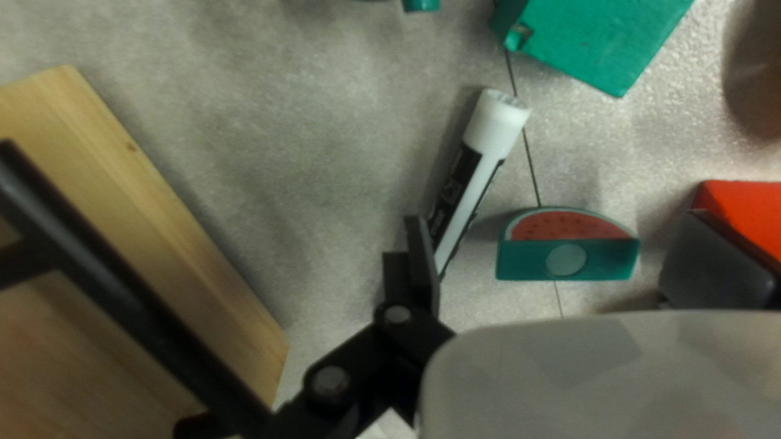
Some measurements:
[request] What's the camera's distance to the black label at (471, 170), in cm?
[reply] 16.1 cm
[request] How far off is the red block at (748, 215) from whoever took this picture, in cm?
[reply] 16.2 cm
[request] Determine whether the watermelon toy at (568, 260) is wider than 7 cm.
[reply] No
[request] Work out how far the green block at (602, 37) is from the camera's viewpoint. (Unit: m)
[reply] 0.120 m
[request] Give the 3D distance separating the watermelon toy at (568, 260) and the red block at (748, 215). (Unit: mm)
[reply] 66 mm
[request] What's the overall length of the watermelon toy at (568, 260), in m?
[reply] 0.052 m
